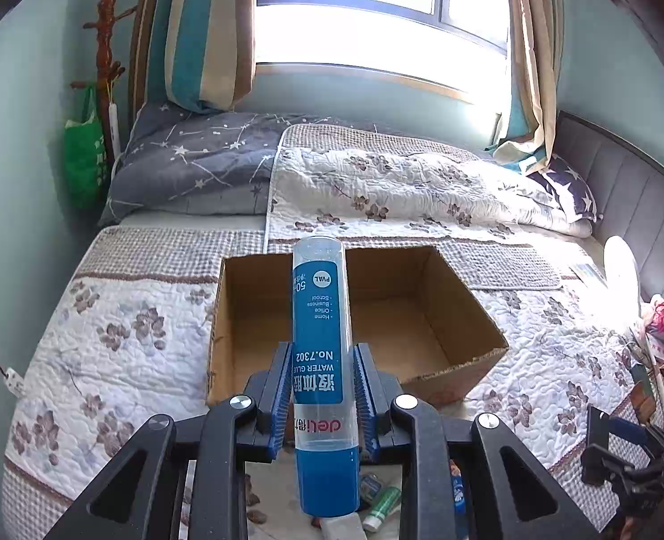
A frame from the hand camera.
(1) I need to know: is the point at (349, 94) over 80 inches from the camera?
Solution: No
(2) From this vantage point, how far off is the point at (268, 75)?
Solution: 34.6 inches
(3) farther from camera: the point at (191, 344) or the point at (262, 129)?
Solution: The point at (262, 129)
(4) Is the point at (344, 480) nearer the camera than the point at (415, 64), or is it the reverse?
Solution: The point at (344, 480)
